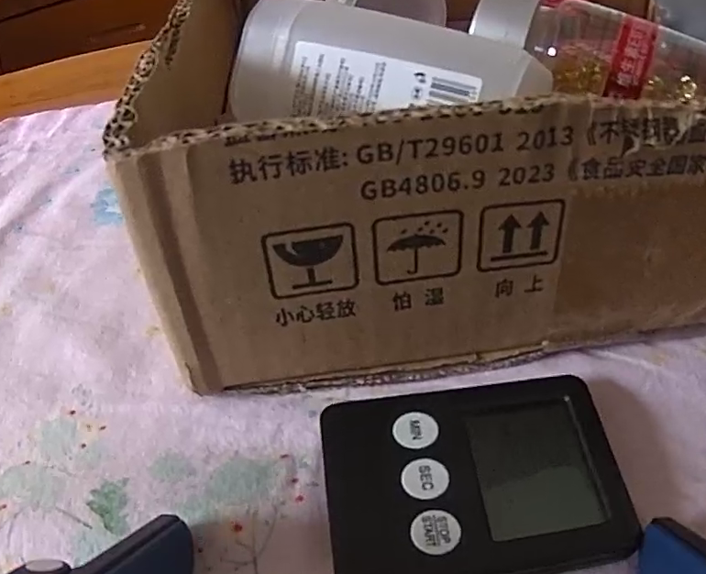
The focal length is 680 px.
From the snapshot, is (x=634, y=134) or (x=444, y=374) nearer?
(x=634, y=134)

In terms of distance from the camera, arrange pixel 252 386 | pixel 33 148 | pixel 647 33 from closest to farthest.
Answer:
pixel 252 386 → pixel 647 33 → pixel 33 148

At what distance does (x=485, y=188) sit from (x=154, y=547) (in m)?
0.099

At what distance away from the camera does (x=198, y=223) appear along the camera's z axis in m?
0.140

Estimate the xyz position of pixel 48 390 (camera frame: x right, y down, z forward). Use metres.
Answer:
(-0.091, 0.028, 0.186)

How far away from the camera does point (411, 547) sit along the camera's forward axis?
0.446ft

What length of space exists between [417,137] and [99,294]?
13.2 cm

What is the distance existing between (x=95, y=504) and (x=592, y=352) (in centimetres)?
13.8

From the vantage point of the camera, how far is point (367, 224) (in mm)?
146

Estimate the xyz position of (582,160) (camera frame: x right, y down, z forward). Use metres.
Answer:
(0.049, -0.028, 0.141)

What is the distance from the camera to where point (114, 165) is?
12.8 cm

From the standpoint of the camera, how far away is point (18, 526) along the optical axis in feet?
0.495

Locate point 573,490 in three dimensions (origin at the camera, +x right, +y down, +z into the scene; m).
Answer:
(0.050, 0.046, 0.144)

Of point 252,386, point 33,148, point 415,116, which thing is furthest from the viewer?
point 33,148

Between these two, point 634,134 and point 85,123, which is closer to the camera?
point 634,134

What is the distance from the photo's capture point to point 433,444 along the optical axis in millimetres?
155

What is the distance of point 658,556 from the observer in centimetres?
12.0

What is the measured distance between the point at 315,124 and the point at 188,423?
0.288 feet

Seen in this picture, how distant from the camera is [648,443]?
0.159 m

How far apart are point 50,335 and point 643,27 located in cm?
21.8

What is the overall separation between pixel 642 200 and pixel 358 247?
0.067 metres

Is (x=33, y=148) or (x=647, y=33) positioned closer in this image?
(x=647, y=33)

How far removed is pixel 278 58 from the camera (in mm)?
187
